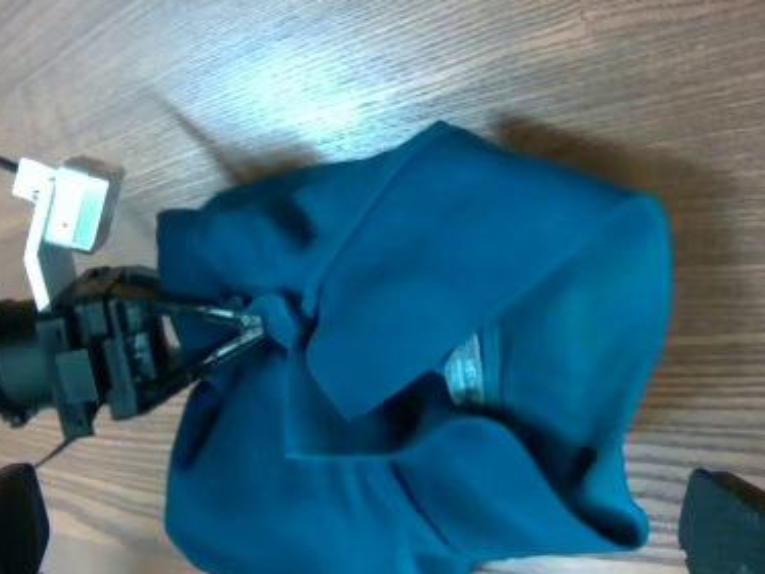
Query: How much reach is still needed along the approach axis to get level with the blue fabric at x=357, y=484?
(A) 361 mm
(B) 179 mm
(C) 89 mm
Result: B
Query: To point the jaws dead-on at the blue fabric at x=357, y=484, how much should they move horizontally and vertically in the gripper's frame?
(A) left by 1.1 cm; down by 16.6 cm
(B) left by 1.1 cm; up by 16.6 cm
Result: A
